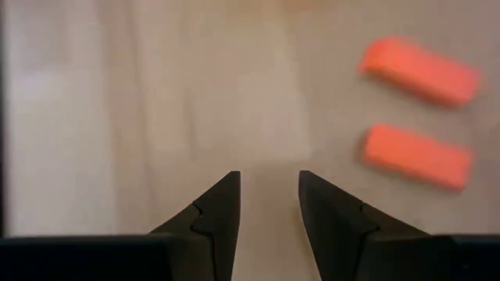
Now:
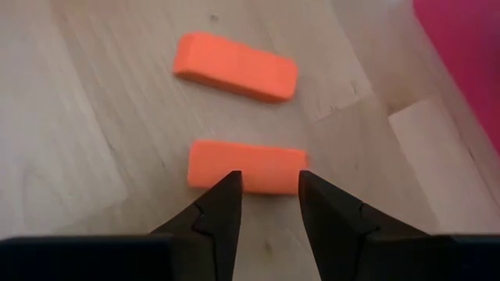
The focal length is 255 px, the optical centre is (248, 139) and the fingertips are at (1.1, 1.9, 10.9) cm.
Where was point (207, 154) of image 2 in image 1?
[385, 137]
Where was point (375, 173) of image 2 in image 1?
out of view
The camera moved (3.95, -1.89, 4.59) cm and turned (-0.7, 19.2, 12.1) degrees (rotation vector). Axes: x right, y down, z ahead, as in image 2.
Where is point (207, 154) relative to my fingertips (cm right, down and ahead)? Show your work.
In image 1: (385, 137)
Lens distortion: small
Without the rotation = (385, 137) rotated by (0.7, -19.2, -12.1) degrees = (286, 117)
Disparity in x = 286 - 207 = 79 px
Pixels from centre = 286 - 248 = 38 px
Depth = (focal length * move right - pixels from centre * move ahead) / disparity = (255 * 3.95 - 38 * 4.59) / 79 = (1007.25 - 174.42) / 79 = 832.83 / 79 = 10.5 cm
Right of the camera = (x - centre x) * depth / focal length = (207 - 248) * 10.5 / 255 = -1.7 cm
Down from the camera = (y - centre y) * depth / focal length = (154 - 139) * 10.5 / 255 = 0.6 cm
From the fingertips = (right, down, depth) - fingertips = (-1.7, 0.6, 10.5) - (1.1, 1.9, 10.9) = (-2.8, -1.3, -0.4) cm
Between the fingers? maybe
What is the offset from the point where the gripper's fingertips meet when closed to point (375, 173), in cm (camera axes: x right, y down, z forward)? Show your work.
In image 1: out of view, so can't triangulate
Depth ~ 13.4 cm
Right of the camera = (x - centre x) * depth / focal length = (375 - 248) * 13.4 / 255 = 6.7 cm
Down from the camera = (y - centre y) * depth / focal length = (173 - 139) * 13.4 / 255 = 1.8 cm
From the fingertips = (right, down, depth) - fingertips = (6.7, 1.8, 13.4) - (1.1, 1.9, 10.9) = (5.6, -0.1, 2.5) cm
Between the fingers? no
